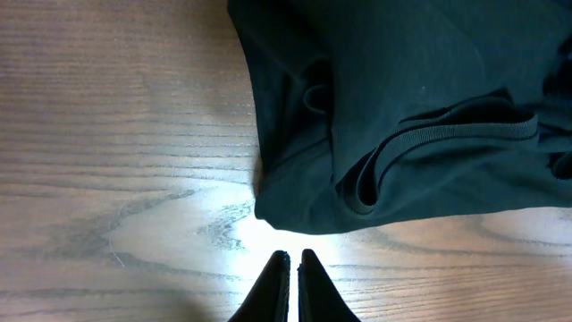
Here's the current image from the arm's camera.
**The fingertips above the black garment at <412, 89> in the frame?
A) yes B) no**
B

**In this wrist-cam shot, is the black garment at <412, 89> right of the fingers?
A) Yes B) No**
A

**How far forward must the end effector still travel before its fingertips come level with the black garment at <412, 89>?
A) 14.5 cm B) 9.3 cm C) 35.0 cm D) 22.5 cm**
B

